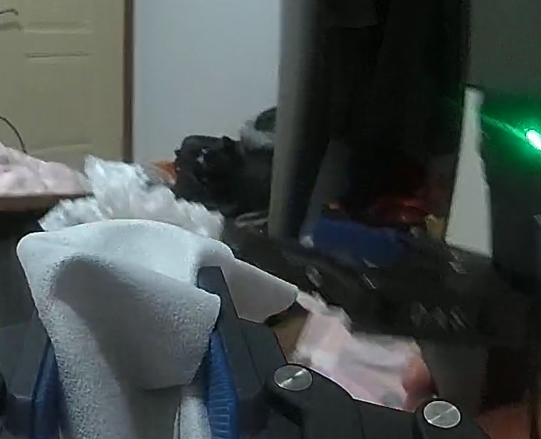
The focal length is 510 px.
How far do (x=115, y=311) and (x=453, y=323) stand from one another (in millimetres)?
119

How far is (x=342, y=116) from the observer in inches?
55.57

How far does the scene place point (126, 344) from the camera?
103 millimetres

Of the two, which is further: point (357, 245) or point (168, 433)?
point (357, 245)

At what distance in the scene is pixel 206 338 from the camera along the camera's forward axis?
10.7cm

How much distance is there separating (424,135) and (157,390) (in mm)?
1245

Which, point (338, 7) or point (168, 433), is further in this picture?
point (338, 7)

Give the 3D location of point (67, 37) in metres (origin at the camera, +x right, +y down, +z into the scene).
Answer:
(-0.986, -0.907, 2.244)

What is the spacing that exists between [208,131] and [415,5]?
1376 millimetres

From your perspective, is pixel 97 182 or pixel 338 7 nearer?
pixel 97 182

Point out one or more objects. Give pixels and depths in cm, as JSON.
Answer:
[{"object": "green light", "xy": [535, 138], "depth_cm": 17.9}, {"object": "matt grey cloth", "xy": [128, 356], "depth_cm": 10.4}]

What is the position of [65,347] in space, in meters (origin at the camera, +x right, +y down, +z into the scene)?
(-0.040, 0.027, 0.095)

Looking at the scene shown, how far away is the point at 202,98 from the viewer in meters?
2.32

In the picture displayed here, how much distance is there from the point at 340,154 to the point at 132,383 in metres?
1.51

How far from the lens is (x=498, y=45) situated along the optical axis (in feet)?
3.15

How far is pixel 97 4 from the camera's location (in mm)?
2317

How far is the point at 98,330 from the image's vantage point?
10.2cm

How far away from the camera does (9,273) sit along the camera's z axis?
31.2 cm
